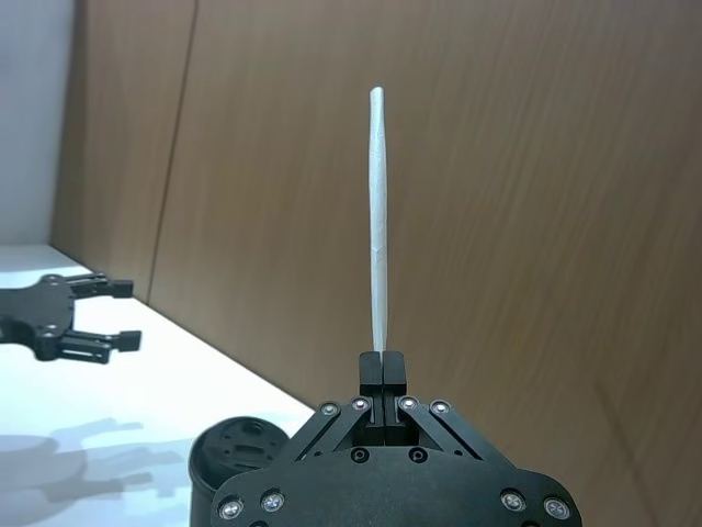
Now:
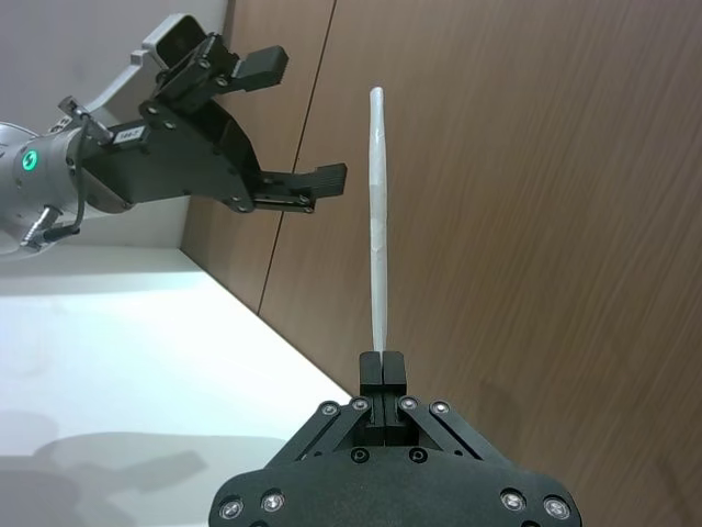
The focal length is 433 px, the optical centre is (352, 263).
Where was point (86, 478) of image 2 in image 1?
out of view
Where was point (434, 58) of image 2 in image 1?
[304, 40]
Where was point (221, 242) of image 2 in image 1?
[97, 232]
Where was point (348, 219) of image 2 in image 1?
[233, 198]
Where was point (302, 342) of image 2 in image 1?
[197, 325]
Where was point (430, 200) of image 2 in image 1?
[310, 176]
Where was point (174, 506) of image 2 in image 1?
[72, 498]
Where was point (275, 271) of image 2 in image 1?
[162, 258]
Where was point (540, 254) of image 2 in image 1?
[409, 218]
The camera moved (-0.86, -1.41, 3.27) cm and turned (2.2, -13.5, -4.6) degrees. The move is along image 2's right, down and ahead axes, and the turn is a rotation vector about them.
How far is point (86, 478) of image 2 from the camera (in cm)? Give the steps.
Match in image 1: out of view, so can't triangulate
Estimated depth ≈ 39.1 cm
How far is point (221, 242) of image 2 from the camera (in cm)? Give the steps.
Match in image 1: (97, 232)
Lens distortion: small
Without the rotation = (97, 232) rotated by (-2.2, 13.5, 4.6) degrees = (222, 237)
Shift in y = 237 − 242 = -5 px, too small to triangulate
Estimated depth ≈ 91.5 cm
